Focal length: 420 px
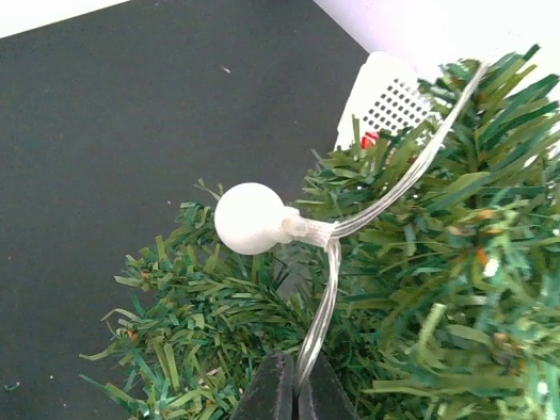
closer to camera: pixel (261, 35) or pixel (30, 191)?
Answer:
Pixel (30, 191).
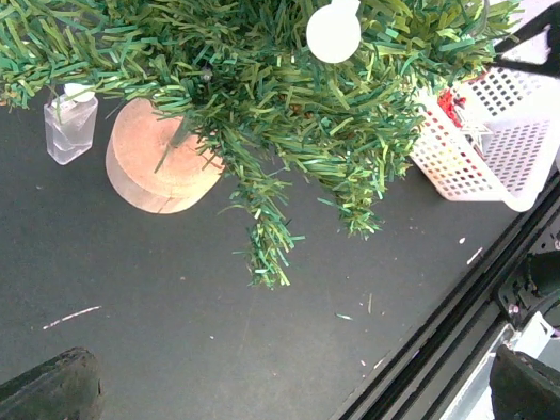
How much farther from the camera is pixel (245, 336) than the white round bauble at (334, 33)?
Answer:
26.6 centimetres.
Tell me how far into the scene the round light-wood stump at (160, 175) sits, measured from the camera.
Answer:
34.0 centimetres.
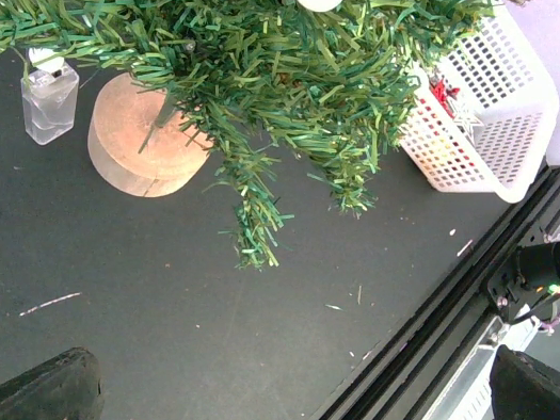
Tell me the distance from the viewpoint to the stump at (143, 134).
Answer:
32.9 centimetres.
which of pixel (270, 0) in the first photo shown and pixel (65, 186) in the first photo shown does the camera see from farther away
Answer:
Pixel (270, 0) in the first photo shown.
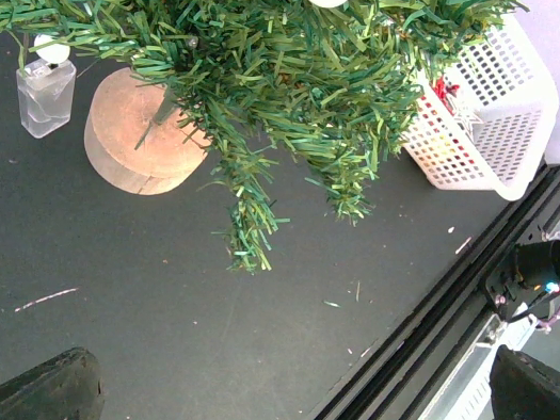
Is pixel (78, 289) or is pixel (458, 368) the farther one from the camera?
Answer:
Pixel (458, 368).
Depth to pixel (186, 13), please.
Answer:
19.2 centimetres.
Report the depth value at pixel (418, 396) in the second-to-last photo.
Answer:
46.0 centimetres.
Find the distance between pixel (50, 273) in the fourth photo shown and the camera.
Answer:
31.5 centimetres.
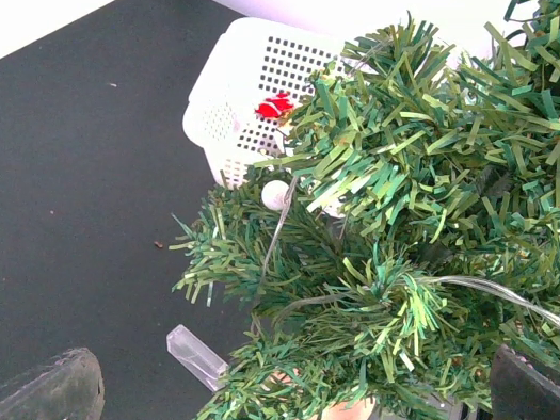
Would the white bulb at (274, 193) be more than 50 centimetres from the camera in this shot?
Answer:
No.
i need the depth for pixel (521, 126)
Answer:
12.2 centimetres.
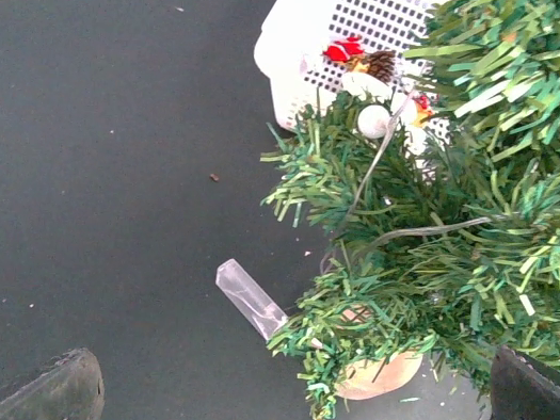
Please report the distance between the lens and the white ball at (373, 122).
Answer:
20.0 centimetres.
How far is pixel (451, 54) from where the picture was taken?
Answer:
11.2 centimetres.
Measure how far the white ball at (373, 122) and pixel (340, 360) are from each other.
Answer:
11.1 centimetres.
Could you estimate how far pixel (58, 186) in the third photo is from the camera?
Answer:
33.7 centimetres.
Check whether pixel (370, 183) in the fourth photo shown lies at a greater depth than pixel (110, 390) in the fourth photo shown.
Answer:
Yes.
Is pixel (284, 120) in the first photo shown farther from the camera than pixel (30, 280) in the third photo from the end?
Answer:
Yes.
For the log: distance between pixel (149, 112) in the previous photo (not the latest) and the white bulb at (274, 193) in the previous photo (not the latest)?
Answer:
41.9 centimetres.
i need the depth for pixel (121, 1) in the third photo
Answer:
18.5 centimetres.
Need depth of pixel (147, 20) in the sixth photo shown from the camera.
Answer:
55.2 centimetres.
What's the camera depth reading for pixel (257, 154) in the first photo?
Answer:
51.2 centimetres.
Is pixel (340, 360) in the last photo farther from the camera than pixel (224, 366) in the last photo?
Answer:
No.
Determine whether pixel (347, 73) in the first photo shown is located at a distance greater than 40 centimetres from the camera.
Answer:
Yes.
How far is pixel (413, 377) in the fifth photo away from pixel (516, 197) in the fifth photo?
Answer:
14.7 centimetres.
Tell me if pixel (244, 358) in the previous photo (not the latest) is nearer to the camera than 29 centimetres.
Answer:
Yes.
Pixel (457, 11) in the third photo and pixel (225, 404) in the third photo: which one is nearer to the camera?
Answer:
Pixel (457, 11) in the third photo.
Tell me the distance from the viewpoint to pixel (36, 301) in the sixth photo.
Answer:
35.4 centimetres.
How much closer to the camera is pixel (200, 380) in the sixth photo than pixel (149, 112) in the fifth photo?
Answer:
23.4 centimetres.
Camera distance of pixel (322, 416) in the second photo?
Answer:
40.0 centimetres.
